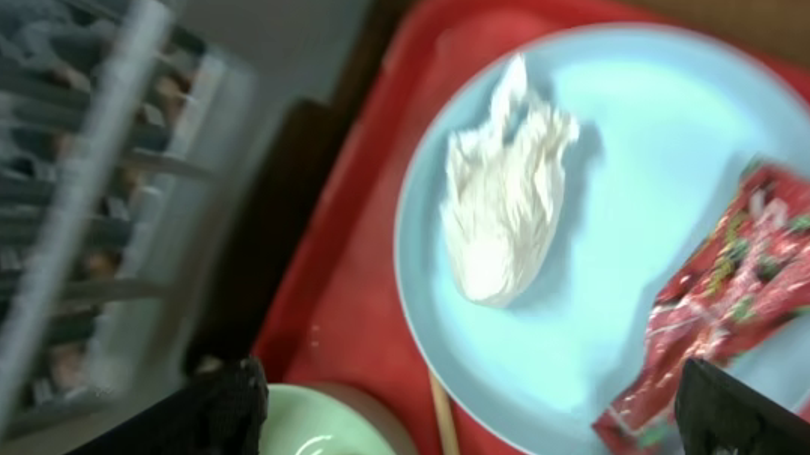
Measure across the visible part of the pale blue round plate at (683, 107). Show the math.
Actual size ≈ 18.7 cm
Opposite edges: (446, 387), (736, 50)
Size in the image = √((736 - 446)² + (387 - 50)²) = 445 px
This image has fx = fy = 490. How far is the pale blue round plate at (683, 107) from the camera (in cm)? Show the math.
Distance from the camera = focal length × actual size / size in the image = 490 × 18.7 / 445 = 20.6 cm
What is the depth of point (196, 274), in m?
0.213
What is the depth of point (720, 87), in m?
0.199
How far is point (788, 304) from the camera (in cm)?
18.6
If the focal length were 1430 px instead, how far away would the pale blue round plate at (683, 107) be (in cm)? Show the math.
Distance from the camera = focal length × actual size / size in the image = 1430 × 18.7 / 445 = 60.1 cm
